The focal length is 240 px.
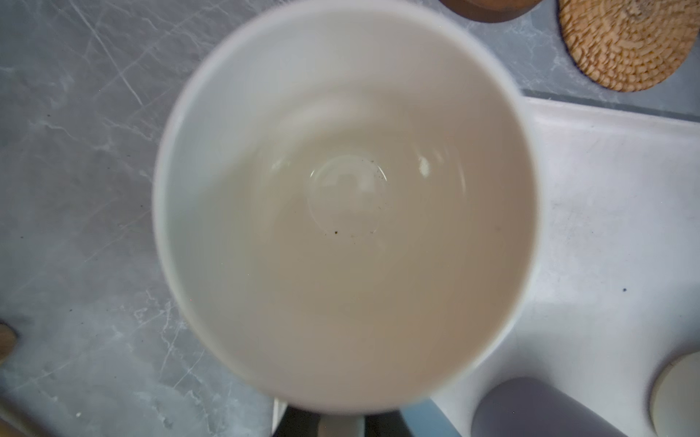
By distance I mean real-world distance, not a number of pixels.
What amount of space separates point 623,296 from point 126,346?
347 millimetres

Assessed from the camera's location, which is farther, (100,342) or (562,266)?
(562,266)

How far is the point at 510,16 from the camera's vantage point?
0.510 feet

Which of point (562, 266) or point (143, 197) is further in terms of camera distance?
point (562, 266)

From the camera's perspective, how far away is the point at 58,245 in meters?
0.145

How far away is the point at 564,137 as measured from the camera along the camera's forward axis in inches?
6.57

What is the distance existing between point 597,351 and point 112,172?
35.1 centimetres

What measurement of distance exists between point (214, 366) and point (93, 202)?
120 millimetres

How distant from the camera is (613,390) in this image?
189 mm

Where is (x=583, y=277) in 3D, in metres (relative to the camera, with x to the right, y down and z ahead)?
(0.176, 0.043, 0.178)

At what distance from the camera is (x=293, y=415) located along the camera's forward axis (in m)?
0.061

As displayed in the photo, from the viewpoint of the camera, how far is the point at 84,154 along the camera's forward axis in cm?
14.3

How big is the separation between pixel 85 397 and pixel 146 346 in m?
0.048

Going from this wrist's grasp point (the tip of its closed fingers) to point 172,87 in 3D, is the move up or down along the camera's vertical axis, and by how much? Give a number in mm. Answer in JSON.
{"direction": "up", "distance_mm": 120}

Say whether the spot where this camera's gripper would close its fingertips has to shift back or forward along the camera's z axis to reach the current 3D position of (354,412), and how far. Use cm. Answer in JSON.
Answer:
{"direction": "back", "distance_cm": 3.7}

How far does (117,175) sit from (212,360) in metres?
0.122

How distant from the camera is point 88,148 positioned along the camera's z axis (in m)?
0.143

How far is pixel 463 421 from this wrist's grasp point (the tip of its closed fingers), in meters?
0.153

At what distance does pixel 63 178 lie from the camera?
0.143m

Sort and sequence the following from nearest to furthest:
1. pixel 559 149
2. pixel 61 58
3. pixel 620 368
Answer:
1. pixel 61 58
2. pixel 559 149
3. pixel 620 368

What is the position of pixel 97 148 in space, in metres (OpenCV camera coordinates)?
(-0.142, -0.036, 0.143)

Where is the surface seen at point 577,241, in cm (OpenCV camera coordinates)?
(16.9, 1.8, 17.5)

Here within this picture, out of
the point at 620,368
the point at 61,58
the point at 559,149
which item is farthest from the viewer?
the point at 620,368

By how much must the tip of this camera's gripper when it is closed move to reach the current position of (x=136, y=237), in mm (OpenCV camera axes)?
(-124, -38, 55)

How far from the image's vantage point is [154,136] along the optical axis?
146 millimetres

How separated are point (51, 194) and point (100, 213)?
2.8 centimetres

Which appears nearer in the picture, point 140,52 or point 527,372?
point 140,52
